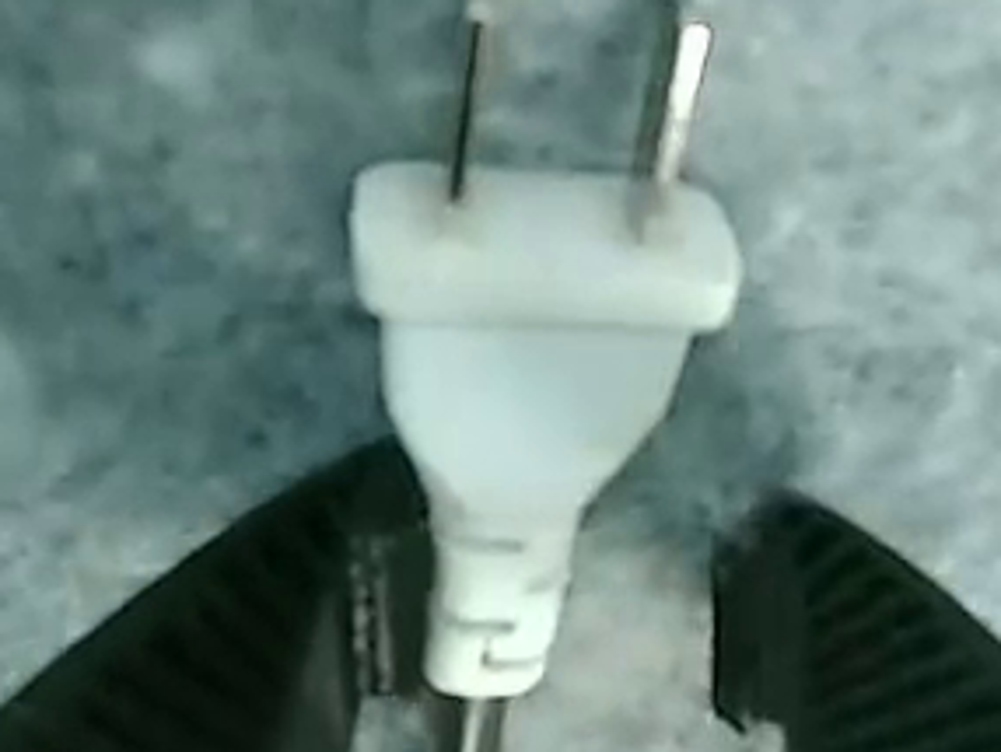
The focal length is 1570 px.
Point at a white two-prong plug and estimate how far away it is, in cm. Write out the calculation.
Position in the image: (540, 302)
Endpoints: (381, 365), (728, 318)
Apparent span = √((728 - 381)² + (365 - 318)²) = 350 px
Actual span ≈ 2.6 cm
Distance from the camera = focal length × actual span / apparent span = 1570 × 2.6 / 350 = 11.7 cm
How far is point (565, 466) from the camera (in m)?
0.12
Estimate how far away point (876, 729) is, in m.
0.10
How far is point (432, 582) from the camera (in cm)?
11.9
